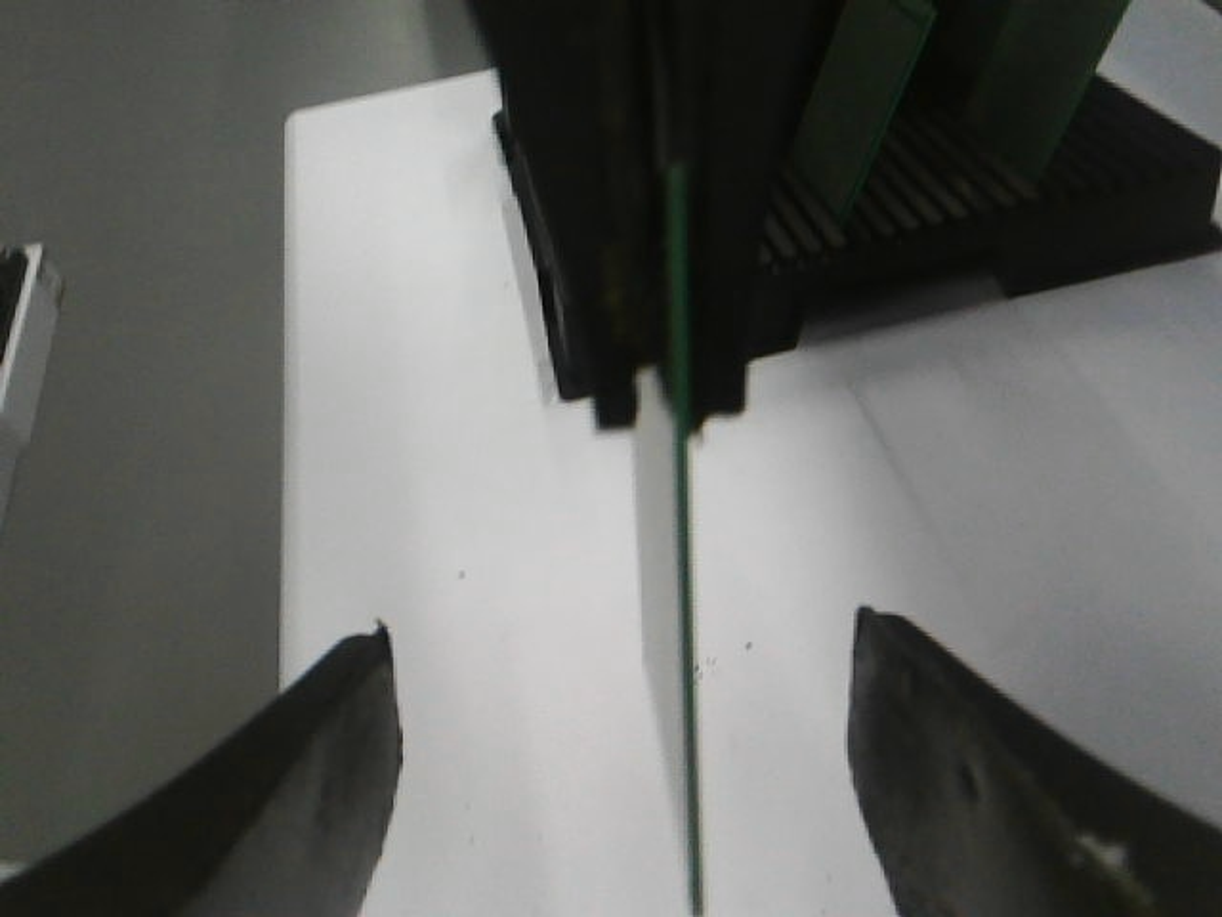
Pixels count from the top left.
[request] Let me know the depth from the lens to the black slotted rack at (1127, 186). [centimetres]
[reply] 35.7 centimeters
